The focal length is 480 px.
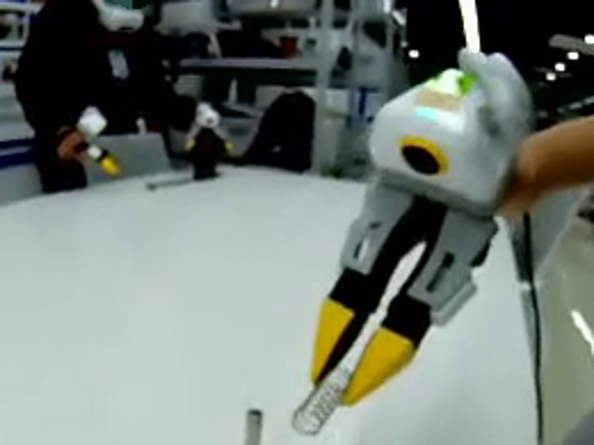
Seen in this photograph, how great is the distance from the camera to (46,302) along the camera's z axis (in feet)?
1.850

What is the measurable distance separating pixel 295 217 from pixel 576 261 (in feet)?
10.717

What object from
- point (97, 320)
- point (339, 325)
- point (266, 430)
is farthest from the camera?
point (97, 320)

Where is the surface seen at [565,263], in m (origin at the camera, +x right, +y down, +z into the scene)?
(2.120, 0.261, 3.392)

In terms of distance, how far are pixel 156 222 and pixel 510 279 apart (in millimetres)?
720

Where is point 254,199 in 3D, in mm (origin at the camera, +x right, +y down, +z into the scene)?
(-114, -63, 1314)

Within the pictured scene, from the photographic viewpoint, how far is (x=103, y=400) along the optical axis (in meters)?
0.380

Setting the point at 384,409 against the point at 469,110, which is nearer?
the point at 469,110

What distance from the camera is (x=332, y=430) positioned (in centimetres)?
37.8

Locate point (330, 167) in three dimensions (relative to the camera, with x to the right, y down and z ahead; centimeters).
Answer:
(16.4, -27.1, 237.1)

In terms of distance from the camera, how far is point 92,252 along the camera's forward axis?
2.533 ft

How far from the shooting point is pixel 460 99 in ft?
0.763

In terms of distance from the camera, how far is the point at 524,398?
44.1cm

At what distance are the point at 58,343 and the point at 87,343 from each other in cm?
3.4

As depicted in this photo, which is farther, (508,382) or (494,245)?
(494,245)

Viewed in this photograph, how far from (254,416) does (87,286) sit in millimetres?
425

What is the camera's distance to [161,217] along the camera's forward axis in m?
1.040

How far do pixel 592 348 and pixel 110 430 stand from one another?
2428mm

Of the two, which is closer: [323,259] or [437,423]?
[437,423]

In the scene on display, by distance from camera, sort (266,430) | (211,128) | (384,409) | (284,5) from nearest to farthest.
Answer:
(266,430)
(384,409)
(211,128)
(284,5)

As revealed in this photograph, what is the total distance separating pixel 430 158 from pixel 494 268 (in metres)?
0.729

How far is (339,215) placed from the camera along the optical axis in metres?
1.191

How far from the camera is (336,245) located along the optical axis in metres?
0.929
